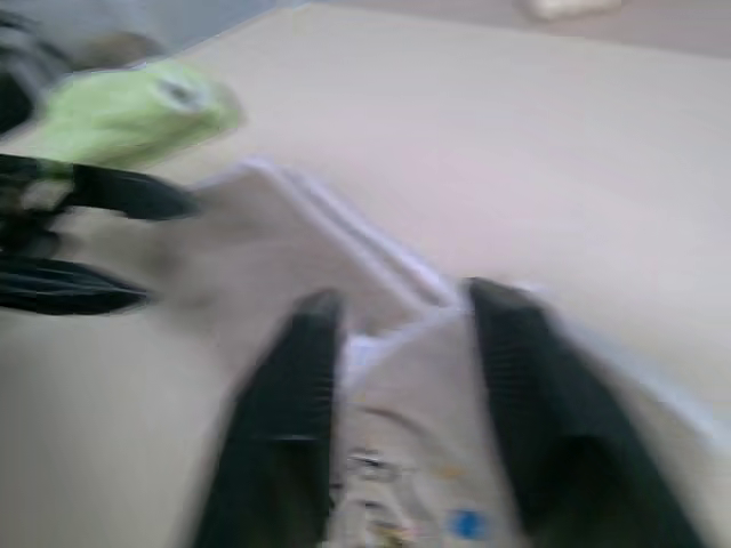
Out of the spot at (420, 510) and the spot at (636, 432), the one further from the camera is the spot at (420, 510).
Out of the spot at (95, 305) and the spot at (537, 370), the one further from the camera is the spot at (95, 305).
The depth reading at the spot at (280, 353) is 73 mm.
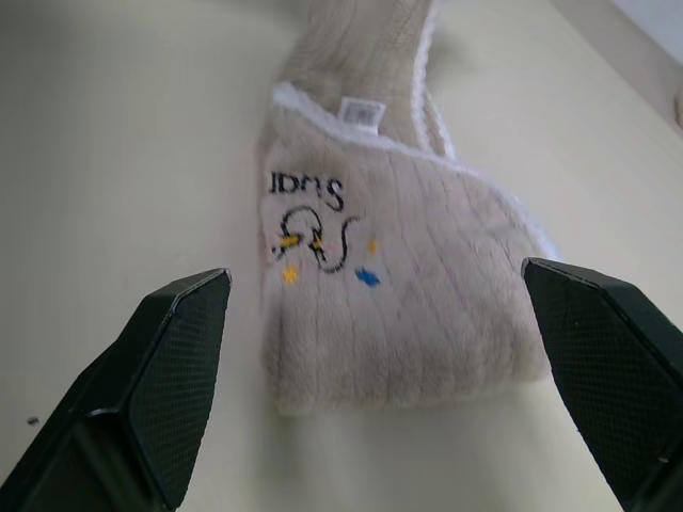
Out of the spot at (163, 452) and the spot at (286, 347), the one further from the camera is the spot at (286, 347).
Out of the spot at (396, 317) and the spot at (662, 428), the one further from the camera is the spot at (396, 317).
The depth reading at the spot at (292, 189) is 179 mm.
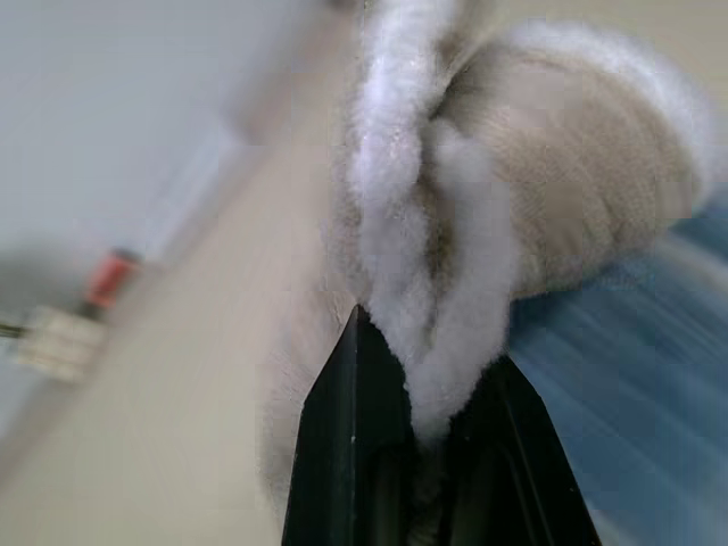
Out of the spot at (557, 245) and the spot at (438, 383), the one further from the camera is the spot at (557, 245).
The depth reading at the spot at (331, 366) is 64 mm.
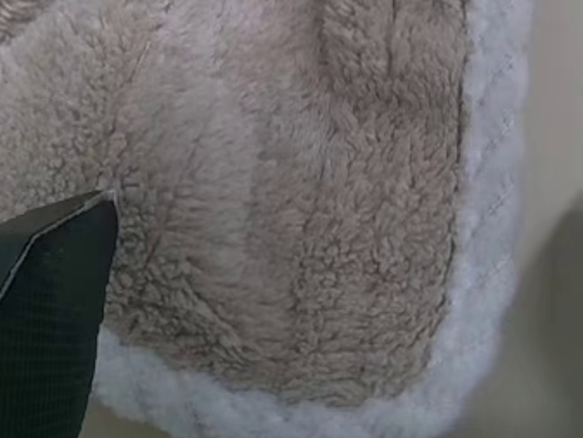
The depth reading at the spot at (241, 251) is 92 mm.
